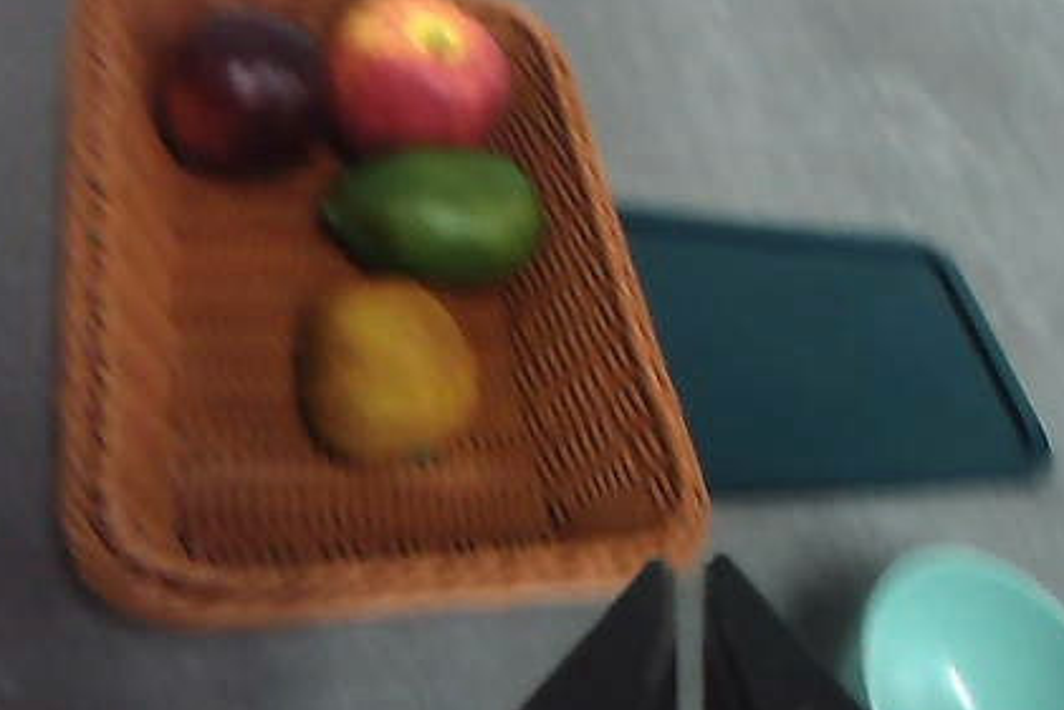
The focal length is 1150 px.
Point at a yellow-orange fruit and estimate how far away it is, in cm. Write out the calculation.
Pixel: (387, 367)
Endpoints: (391, 279), (391, 463)
Apparent span = 463 − 279 = 184 px
Physical span ≈ 6.6 cm
Distance from the camera = focal length × physical span ÷ apparent span = 1150 × 6.6 ÷ 184 = 41.2 cm
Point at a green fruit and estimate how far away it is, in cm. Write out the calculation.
Pixel: (438, 210)
Endpoints: (324, 218), (544, 218)
Apparent span = 544 − 324 = 220 px
Physical span ≈ 8.3 cm
Distance from the camera = focal length × physical span ÷ apparent span = 1150 × 8.3 ÷ 220 = 43.4 cm
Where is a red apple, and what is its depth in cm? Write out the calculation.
Pixel: (415, 72)
Endpoints: (329, 65), (509, 65)
Apparent span = 509 − 329 = 180 px
Physical span ≈ 7.0 cm
Distance from the camera = focal length × physical span ÷ apparent span = 1150 × 7.0 ÷ 180 = 44.7 cm
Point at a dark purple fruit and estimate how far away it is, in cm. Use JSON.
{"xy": [238, 94], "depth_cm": 41.3}
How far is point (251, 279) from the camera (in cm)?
42.7
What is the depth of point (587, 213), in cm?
46.3
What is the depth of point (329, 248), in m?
0.45
